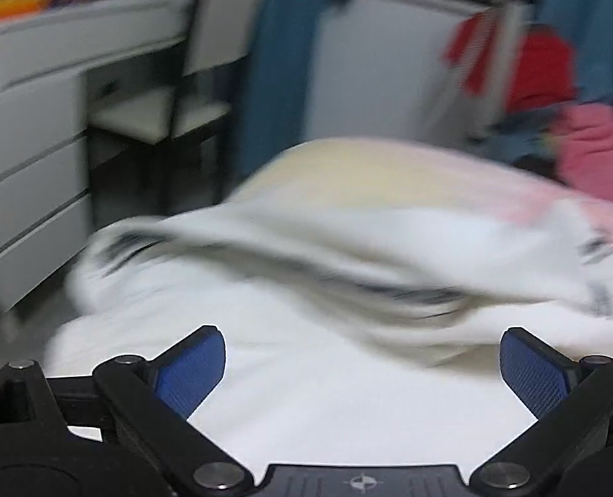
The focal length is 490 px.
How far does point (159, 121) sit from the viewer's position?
1.52 m

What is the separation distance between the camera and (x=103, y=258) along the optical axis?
495mm

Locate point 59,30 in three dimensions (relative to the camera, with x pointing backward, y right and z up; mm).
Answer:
(-1008, -619, 515)

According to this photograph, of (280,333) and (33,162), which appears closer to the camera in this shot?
(280,333)

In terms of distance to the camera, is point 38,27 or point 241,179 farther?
point 241,179

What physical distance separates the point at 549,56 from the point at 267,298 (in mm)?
1335

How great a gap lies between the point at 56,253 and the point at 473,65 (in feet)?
4.52

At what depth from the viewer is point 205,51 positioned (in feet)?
4.37

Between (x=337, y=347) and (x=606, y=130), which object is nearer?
(x=337, y=347)

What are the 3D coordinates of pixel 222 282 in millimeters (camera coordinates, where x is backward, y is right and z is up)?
(-483, -84, -34)

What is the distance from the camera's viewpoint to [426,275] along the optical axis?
0.38m

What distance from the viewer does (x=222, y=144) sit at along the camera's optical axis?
69.41 inches

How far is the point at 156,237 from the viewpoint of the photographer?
51.4 cm

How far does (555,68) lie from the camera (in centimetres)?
133.1

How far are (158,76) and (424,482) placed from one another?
2227 millimetres

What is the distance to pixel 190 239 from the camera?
1.649 feet

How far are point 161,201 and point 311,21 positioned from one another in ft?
3.05
